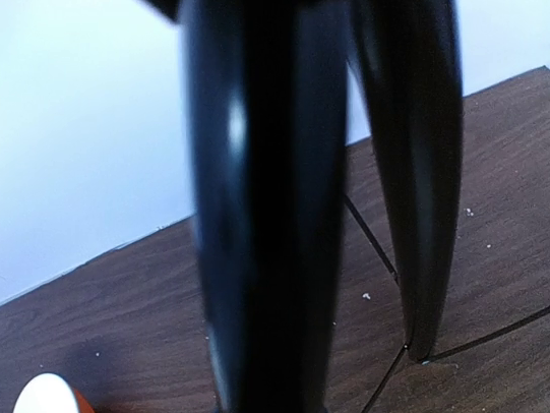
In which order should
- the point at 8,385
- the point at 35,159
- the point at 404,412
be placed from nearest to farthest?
the point at 404,412 < the point at 35,159 < the point at 8,385

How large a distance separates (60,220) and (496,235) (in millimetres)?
454

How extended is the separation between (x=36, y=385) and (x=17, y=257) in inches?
8.76

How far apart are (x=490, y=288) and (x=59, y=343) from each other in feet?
1.487

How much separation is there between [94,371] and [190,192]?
0.224m

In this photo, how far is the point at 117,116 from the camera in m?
0.291

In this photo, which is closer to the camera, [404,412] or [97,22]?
[404,412]

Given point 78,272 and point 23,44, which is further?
point 78,272

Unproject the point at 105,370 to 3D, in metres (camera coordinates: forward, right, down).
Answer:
(0.297, -0.173, 0.169)

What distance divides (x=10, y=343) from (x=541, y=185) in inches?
26.65

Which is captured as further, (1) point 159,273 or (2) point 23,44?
(1) point 159,273

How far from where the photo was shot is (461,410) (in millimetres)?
177

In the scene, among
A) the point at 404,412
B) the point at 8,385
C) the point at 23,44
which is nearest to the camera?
the point at 404,412

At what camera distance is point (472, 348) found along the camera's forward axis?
198 millimetres

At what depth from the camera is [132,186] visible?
1.143 feet

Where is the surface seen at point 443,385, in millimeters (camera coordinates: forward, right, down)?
(192, 114, 119)

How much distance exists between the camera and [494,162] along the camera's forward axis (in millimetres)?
274

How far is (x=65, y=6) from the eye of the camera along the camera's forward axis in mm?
209

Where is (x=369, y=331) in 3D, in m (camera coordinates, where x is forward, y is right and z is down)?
(0.237, 0.070, 0.091)

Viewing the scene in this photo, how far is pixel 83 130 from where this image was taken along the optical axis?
29.2 centimetres

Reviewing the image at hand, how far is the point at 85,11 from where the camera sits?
0.714 feet

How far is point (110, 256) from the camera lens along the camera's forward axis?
400 millimetres

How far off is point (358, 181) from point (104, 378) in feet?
1.059
